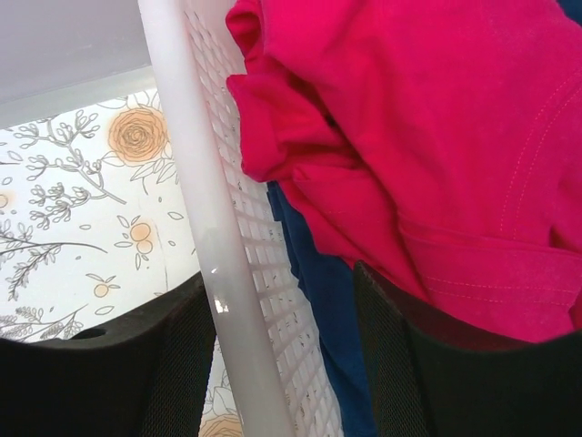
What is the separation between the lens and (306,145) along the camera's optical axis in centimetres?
15.6

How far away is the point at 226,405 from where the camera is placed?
0.207 metres

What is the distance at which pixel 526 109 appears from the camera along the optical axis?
0.435 feet

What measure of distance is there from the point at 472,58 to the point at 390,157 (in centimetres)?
4.5

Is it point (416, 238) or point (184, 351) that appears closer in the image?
point (184, 351)

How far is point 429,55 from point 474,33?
1.9 centimetres

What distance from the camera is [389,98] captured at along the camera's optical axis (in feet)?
0.432

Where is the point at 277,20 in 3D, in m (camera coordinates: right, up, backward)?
(-0.005, 0.078, -0.136)

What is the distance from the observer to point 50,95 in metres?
0.237

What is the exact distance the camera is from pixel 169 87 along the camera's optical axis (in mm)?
117

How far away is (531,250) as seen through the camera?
0.132 metres

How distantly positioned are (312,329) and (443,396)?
0.116 meters

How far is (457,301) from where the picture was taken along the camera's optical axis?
135 mm

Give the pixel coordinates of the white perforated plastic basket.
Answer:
(205, 182)

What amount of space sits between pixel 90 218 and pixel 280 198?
133mm

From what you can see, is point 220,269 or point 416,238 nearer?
point 220,269

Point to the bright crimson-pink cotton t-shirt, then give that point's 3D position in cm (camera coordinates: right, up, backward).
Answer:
(418,137), at (4.6, 3.1, -13.0)

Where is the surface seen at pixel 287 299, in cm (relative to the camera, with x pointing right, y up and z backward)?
(-0.1, -3.2, -15.1)

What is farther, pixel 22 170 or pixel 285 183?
pixel 22 170
